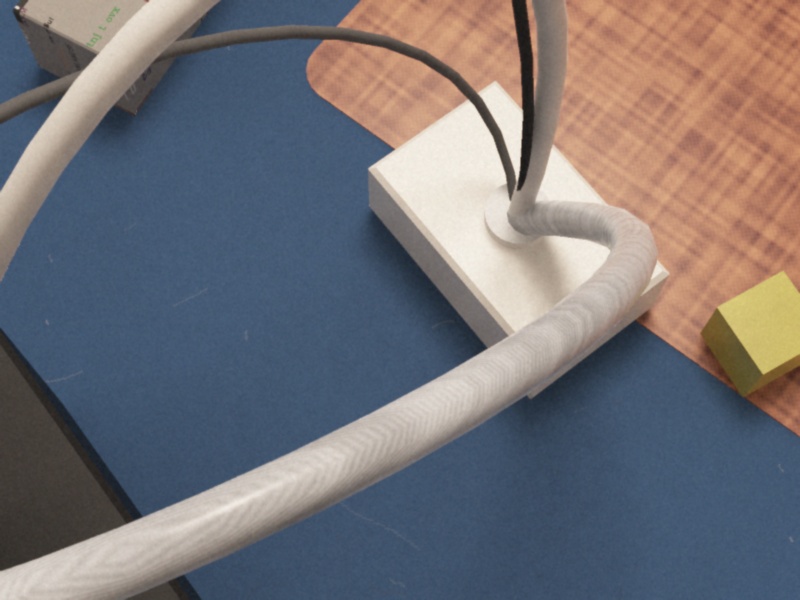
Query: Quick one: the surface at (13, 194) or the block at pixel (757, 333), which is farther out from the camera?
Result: The block at pixel (757, 333) is further away.
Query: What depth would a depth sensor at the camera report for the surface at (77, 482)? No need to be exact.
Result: I'd say 14in.
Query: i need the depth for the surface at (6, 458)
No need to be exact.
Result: About 14in.
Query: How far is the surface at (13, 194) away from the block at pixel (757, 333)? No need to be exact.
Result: I get 11in.
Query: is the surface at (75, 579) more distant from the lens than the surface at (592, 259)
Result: No.
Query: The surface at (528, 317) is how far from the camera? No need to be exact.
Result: That's 18in.
